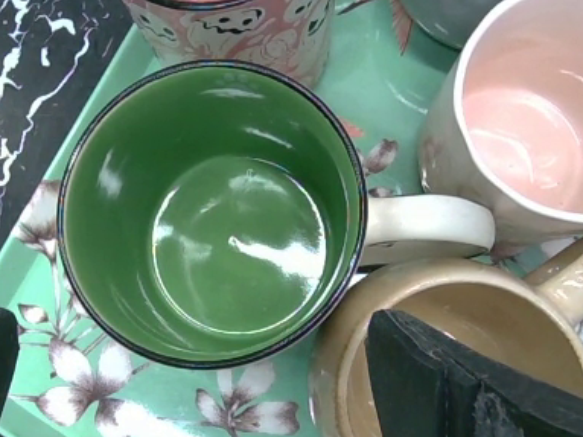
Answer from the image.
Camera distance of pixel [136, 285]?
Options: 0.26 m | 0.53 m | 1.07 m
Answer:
0.26 m
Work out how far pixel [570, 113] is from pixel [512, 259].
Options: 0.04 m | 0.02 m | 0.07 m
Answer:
0.07 m
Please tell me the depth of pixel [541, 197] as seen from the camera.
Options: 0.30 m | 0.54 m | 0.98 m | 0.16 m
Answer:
0.30 m
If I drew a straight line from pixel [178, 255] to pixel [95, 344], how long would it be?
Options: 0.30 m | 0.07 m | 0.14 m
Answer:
0.07 m
